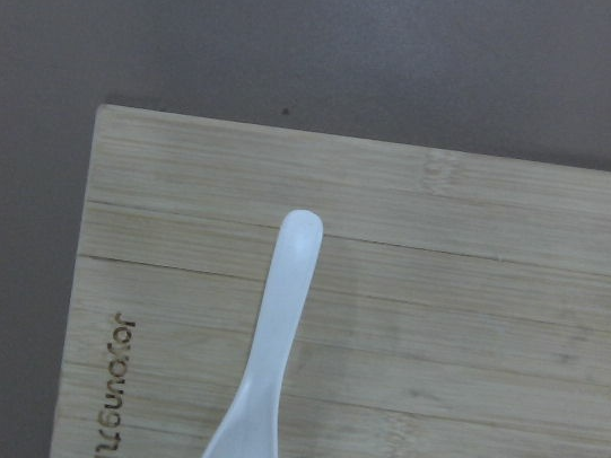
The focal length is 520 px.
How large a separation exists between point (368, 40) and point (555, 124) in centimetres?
8.9

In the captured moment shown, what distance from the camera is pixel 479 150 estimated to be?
229 mm

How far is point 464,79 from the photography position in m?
0.229

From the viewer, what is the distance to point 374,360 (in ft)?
0.708

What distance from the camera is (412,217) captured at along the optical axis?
215 millimetres

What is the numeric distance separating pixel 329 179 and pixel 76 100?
11.7 centimetres

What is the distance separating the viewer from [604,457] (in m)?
0.217

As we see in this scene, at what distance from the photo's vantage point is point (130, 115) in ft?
0.698

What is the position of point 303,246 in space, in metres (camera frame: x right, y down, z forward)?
(-0.001, 0.007, 0.202)

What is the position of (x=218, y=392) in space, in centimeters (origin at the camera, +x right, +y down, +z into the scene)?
(-3.6, 6.7, 21.5)

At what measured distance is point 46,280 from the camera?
227 millimetres

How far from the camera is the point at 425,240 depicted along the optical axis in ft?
0.706

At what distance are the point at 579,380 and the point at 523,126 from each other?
108 millimetres

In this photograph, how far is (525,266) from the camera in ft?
0.708

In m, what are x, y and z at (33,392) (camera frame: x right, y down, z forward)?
(-0.120, 0.072, 0.227)

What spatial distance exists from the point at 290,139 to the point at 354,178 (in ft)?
0.100

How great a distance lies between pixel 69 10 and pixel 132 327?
0.142 m
